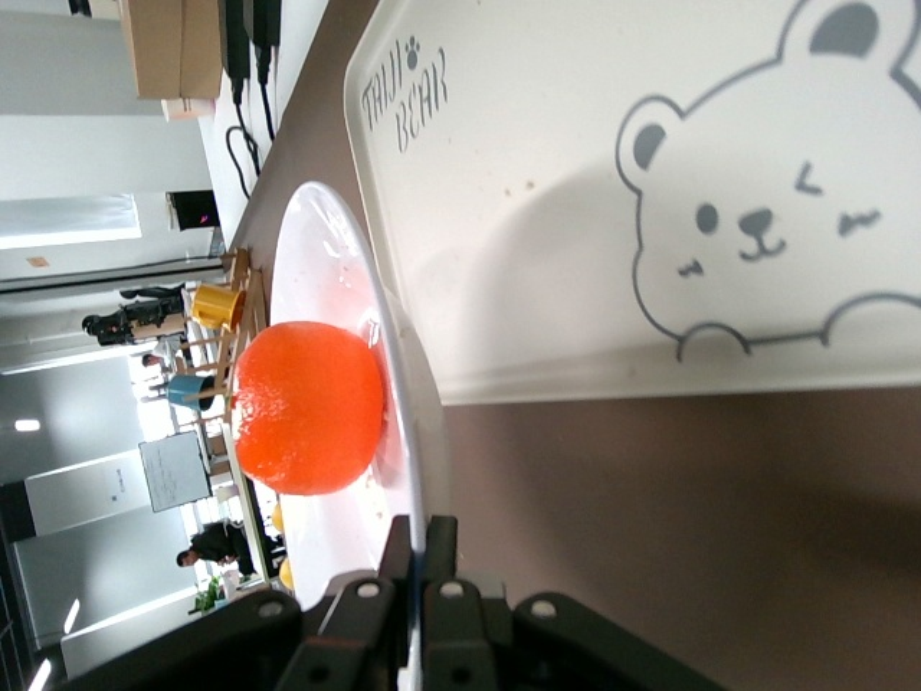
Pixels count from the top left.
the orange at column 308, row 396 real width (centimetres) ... 5.3
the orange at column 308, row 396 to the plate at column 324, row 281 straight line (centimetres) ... 6.3
